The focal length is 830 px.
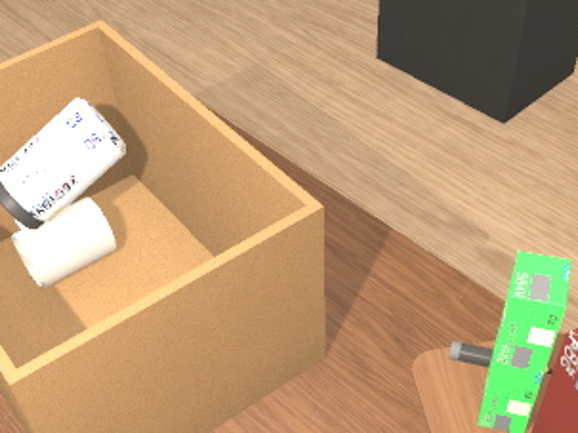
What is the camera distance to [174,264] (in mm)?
983

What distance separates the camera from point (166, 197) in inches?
40.62

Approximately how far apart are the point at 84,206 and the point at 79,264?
6.6cm

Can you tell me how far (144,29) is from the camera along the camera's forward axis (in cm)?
286.7

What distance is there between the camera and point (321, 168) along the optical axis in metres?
2.316

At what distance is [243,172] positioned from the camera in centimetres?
80.7

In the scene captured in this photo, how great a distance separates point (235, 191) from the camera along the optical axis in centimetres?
84.4

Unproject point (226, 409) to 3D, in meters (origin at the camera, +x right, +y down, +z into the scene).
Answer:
(-0.062, 0.191, 0.812)

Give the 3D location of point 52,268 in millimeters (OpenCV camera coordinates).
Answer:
(-268, 58, 928)

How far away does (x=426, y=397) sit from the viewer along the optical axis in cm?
75.3

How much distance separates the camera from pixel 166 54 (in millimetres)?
2753

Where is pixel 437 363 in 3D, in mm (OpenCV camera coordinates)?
(139, 138, 780)

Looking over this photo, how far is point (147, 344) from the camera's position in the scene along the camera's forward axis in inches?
26.71
